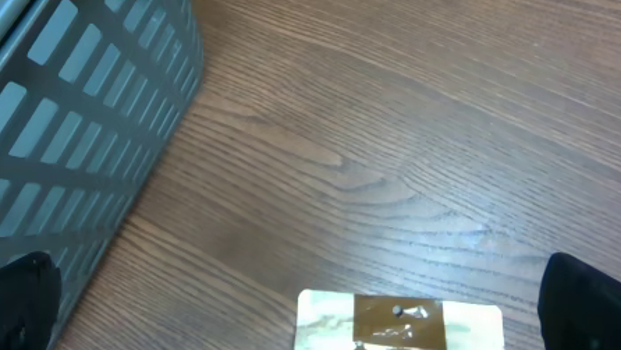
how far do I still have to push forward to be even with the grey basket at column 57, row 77 9.9 cm along the approach axis.
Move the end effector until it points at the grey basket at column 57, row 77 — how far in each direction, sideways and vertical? Go 9.4 cm to the left and 0.8 cm up.
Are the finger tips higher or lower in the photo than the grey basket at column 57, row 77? The finger tips are lower in the photo.
